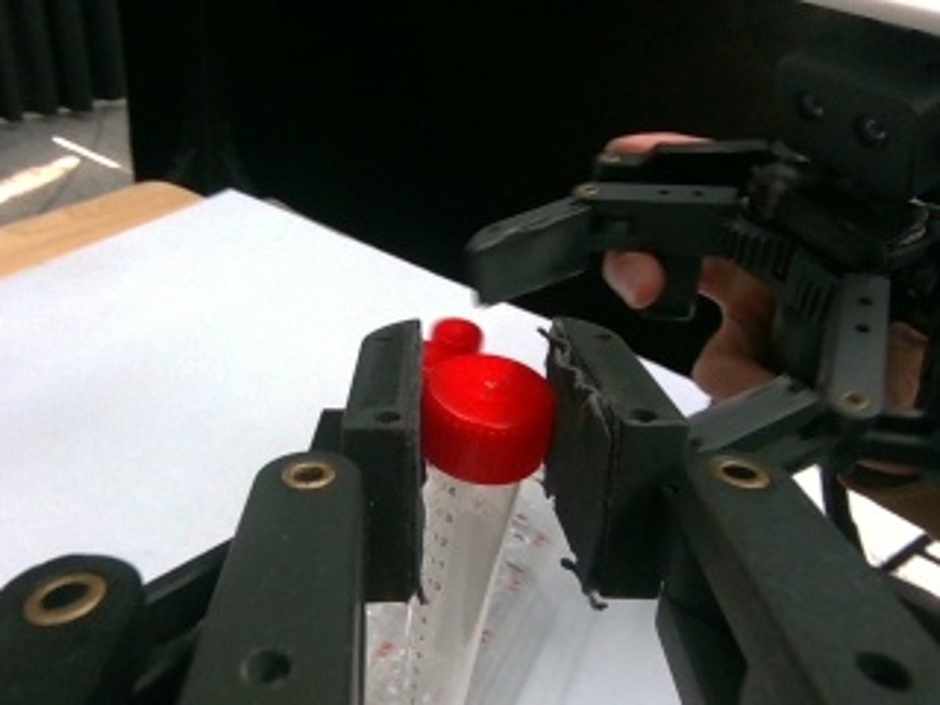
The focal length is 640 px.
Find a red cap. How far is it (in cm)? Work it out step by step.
Location: (489, 403)
Endpoints: (489, 356), (489, 483)
Apparent span = 483 - 356 = 127 px
Physical span ≈ 1.8 cm
Depth = focal length · physical span / apparent span = 640 · 1.8 / 127 = 9.1 cm
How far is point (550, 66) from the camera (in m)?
0.940
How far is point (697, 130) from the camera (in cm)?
86.5
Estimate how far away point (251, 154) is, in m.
1.449
